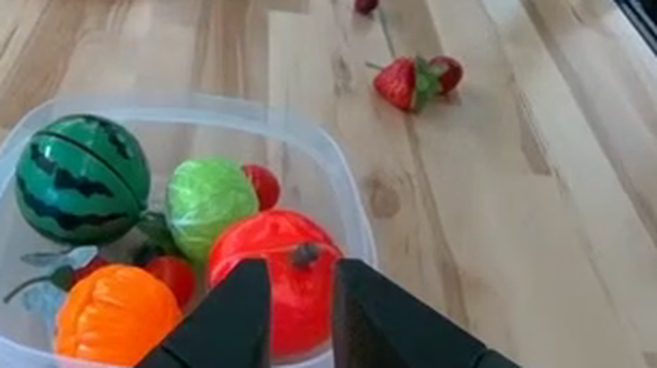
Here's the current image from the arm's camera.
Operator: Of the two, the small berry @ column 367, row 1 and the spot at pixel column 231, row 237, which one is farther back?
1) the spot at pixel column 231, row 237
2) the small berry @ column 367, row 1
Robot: 2
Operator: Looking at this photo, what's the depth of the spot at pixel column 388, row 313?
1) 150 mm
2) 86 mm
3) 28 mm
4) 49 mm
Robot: 2
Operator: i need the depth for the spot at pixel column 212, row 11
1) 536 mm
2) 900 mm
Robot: 1
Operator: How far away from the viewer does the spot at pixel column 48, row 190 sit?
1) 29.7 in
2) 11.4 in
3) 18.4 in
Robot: 2
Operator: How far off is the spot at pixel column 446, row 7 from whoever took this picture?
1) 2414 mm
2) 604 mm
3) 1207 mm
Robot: 2
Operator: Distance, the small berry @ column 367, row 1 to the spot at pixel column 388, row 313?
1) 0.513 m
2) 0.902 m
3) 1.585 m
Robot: 1
